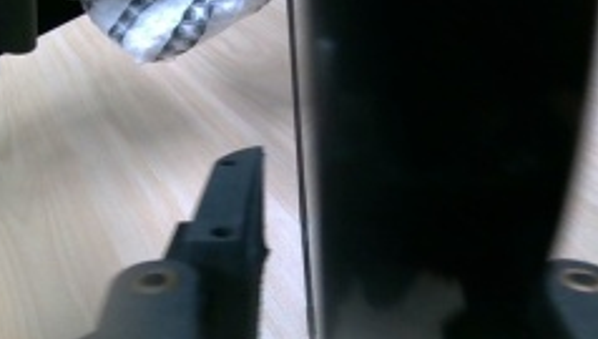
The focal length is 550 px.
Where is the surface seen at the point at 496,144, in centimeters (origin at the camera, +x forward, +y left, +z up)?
(6.5, -2.4, 0.3)

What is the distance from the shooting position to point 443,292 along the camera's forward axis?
76mm

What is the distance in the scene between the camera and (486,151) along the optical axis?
66 millimetres

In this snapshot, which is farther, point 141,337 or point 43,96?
point 43,96

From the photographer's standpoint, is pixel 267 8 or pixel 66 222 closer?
pixel 66 222

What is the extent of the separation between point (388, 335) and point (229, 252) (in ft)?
0.086

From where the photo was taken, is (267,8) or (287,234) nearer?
(287,234)

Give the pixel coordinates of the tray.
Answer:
(448, 48)

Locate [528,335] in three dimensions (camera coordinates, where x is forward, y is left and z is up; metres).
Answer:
(0.074, -0.031, -0.022)

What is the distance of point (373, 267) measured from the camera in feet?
0.245

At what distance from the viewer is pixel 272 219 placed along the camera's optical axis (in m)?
0.273

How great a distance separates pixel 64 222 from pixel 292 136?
138 millimetres

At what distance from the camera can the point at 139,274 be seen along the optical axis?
0.073m

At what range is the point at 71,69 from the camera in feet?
1.419

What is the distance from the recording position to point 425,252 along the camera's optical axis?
7.3cm

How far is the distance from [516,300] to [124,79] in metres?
0.374

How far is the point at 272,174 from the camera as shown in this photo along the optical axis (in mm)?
296

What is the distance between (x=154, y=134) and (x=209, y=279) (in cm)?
28.3
